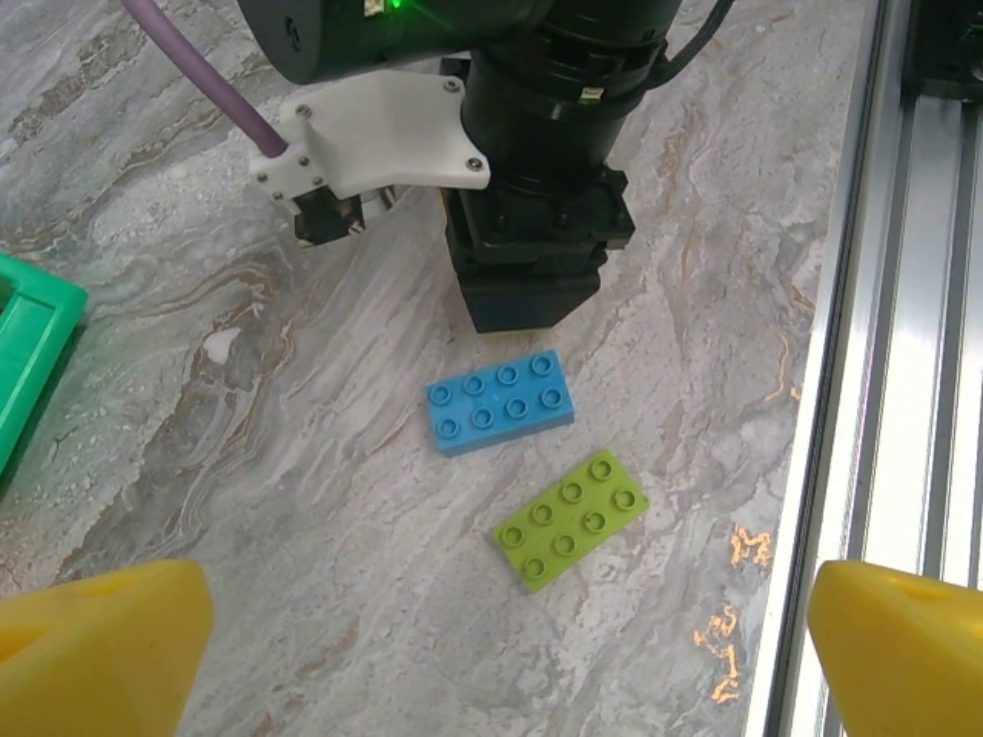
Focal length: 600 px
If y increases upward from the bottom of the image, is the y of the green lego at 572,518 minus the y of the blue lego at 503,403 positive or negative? Negative.
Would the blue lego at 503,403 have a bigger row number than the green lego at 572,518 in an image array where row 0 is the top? No.
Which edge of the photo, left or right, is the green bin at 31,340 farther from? Right.
